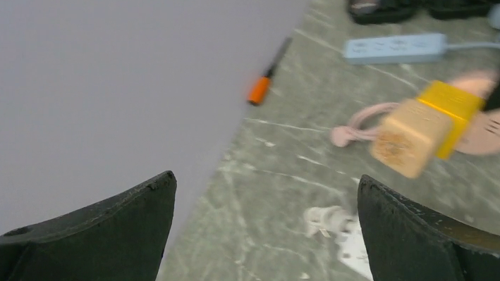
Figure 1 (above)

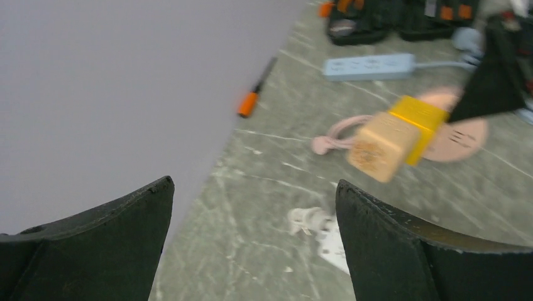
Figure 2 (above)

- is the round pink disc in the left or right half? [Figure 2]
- right
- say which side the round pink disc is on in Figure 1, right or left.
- right
